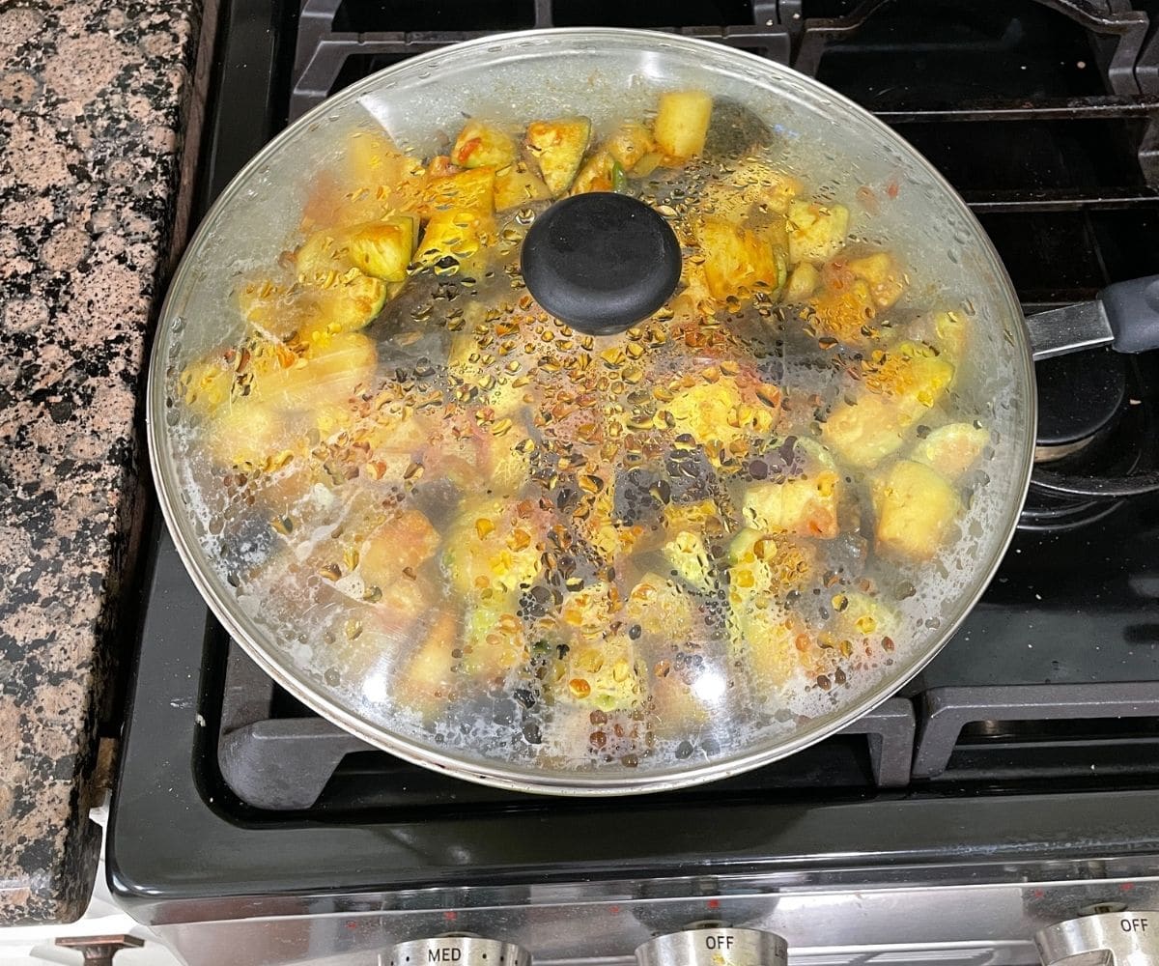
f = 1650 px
* **the cooked vegetable piece at pixel (x=320, y=375) z-depth:** 582 mm
* **the eggplant piece at pixel (x=912, y=510) distance from lens:** 585 mm
* **pixel (x=893, y=731) camera distance:** 584 mm
* **depth reading for the glass lid:** 570 mm
* **depth reading for the black lid knob at pixel (x=601, y=261):** 541 mm
* **pixel (x=249, y=823) z distance from camera:** 587 mm
